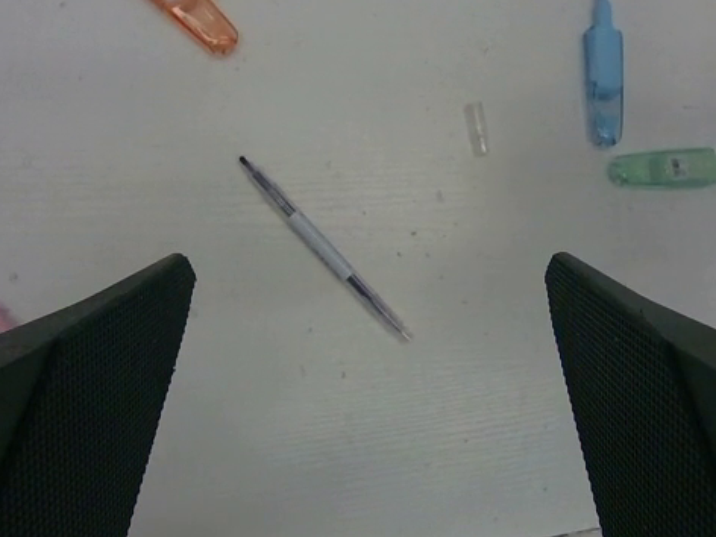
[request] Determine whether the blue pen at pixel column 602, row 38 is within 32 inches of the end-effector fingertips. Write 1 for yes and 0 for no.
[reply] 1
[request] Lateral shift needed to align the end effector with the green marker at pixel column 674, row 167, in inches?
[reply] right by 7.9
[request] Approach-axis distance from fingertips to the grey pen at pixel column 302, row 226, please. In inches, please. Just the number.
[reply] 5.3
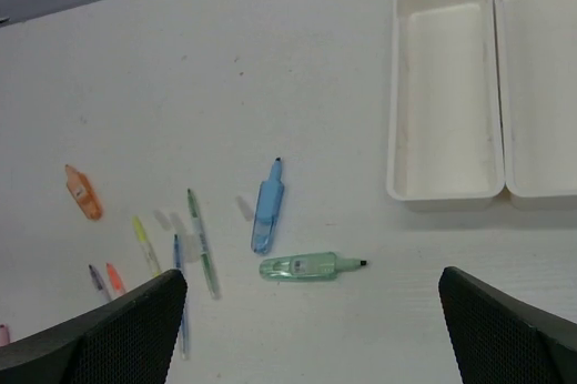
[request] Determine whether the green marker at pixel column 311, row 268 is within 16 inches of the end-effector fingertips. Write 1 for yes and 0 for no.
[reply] 1
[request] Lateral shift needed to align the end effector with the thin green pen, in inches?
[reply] left by 4.8
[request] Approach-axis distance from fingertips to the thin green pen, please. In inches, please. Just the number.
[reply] 7.6
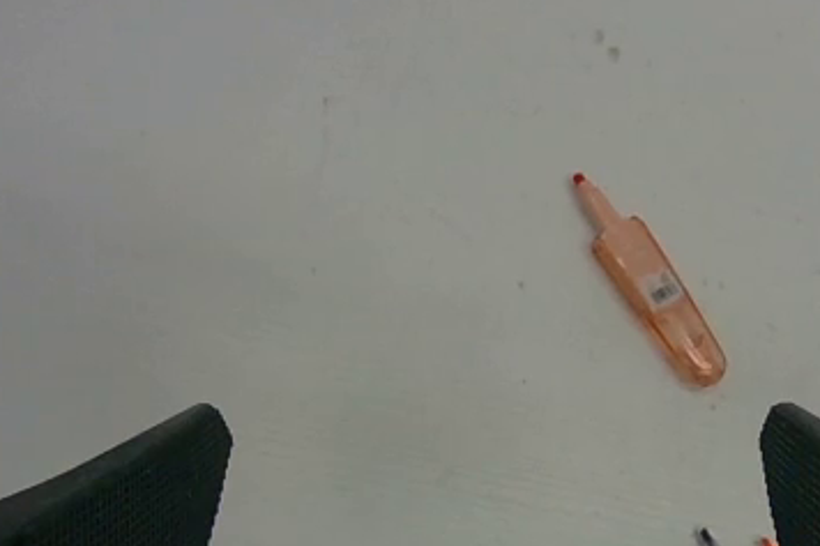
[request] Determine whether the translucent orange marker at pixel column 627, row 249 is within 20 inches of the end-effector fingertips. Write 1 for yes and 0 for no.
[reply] 1
